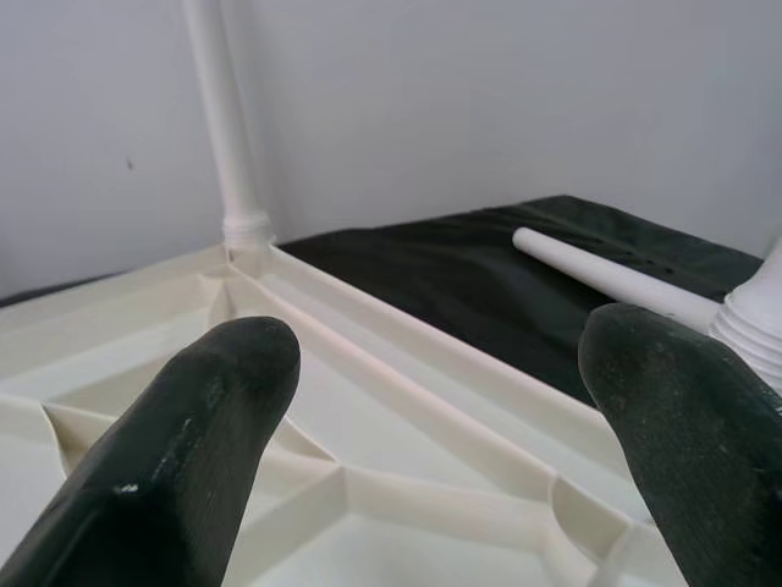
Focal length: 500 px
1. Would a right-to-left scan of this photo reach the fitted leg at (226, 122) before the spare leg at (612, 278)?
No.
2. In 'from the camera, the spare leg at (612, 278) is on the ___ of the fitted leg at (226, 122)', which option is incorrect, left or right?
Left.
